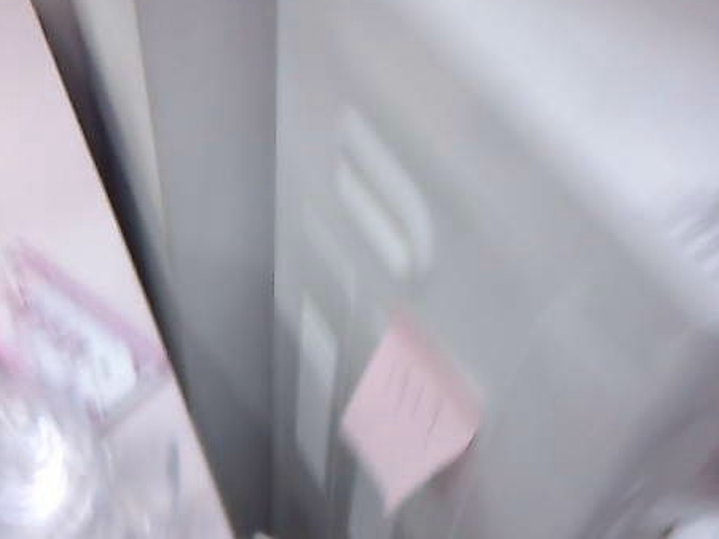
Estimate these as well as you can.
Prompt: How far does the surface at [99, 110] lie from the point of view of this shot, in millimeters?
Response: About 673 mm

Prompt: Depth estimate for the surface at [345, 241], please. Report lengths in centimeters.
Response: About 38.3 cm

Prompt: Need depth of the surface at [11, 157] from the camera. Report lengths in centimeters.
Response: About 49.3 cm

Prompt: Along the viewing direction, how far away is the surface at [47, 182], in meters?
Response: About 0.481 m

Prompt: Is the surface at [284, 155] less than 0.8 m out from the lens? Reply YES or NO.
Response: YES

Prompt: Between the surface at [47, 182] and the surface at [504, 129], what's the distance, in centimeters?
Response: About 35.4 cm

